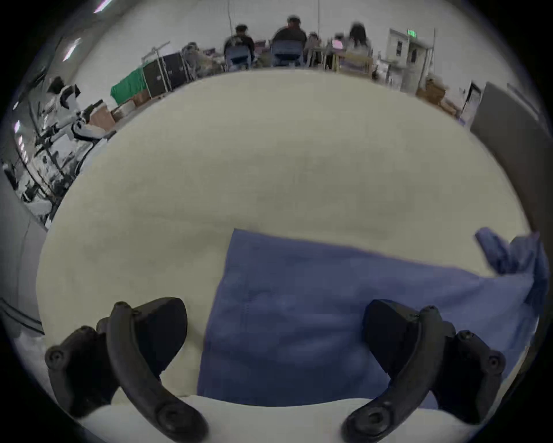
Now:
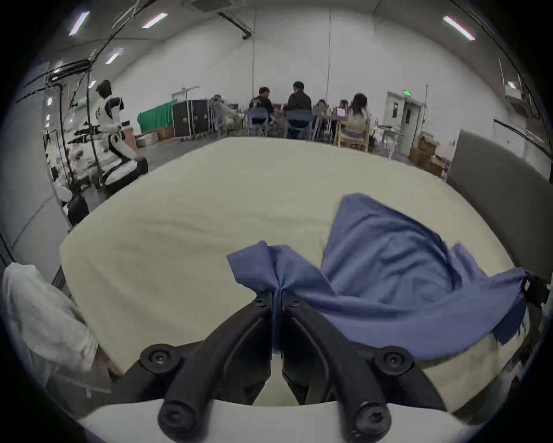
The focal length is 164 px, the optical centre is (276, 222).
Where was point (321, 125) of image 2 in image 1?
[314, 59]
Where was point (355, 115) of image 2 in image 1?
[356, 46]
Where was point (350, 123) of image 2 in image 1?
[349, 54]
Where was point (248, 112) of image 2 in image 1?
[226, 52]
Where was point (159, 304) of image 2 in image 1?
out of view
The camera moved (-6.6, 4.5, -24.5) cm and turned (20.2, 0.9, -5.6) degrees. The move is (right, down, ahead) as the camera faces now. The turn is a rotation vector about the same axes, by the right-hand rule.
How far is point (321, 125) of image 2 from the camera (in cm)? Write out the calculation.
Match in image 1: (314, 59)
Lens distortion: too large to triangulate
Depth ≈ 344.5 cm
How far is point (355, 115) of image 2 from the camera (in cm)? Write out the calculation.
Match in image 1: (356, 46)
Lens distortion: too large to triangulate
Depth ≈ 203.9 cm
